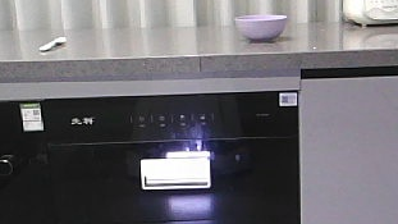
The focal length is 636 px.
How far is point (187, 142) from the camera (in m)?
1.49
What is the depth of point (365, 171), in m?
1.51
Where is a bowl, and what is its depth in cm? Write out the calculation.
Location: (261, 26)
Edge pixels: (237, 28), (284, 28)
Size in pixels = 284 − 237 = 47 px
Real size ≈ 11.7 cm
Depth = focal length × real size / size in pixels = 636 × 11.7 / 47 = 158.3 cm
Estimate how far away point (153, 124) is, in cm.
147.2
